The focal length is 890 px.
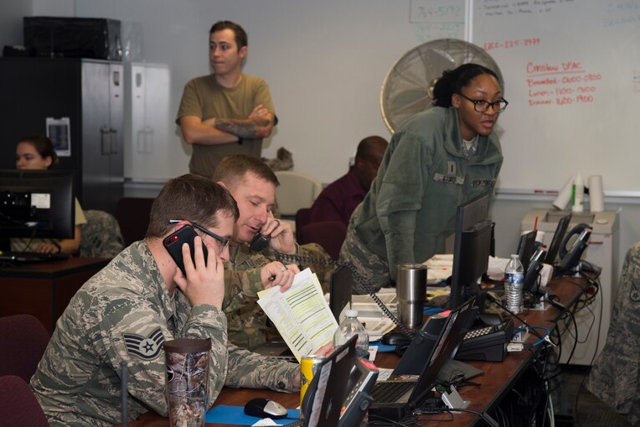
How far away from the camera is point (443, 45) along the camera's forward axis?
5.44 meters

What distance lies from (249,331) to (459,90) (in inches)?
59.0

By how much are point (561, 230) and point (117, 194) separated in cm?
352

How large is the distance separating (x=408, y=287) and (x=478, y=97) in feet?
3.77

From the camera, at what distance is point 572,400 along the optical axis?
4701 millimetres

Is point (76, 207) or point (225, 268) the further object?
point (76, 207)

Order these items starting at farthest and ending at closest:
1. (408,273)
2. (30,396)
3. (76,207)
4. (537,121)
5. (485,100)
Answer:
(537,121)
(76,207)
(485,100)
(408,273)
(30,396)

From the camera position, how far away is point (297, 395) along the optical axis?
2183 millimetres

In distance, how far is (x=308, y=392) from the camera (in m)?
1.48

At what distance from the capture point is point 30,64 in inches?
245

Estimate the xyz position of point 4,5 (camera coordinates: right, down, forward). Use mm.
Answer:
(-2296, -1513, 6450)

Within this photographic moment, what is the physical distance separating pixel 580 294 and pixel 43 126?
13.1ft

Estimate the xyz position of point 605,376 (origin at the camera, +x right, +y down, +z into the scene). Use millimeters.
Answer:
(1349, 769, 4208)

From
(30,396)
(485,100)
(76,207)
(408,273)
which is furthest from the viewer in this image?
(76,207)

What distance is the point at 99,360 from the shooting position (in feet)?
6.65

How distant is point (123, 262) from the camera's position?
6.83 feet

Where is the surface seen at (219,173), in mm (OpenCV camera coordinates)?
(-349, -139, 3069)

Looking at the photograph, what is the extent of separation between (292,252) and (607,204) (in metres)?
3.16

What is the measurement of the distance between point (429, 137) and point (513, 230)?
2446 mm

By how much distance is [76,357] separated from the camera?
2.04m

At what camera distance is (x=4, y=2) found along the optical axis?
21.2ft

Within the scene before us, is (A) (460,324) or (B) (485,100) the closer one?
(A) (460,324)

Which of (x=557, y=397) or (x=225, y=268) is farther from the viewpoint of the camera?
(x=557, y=397)
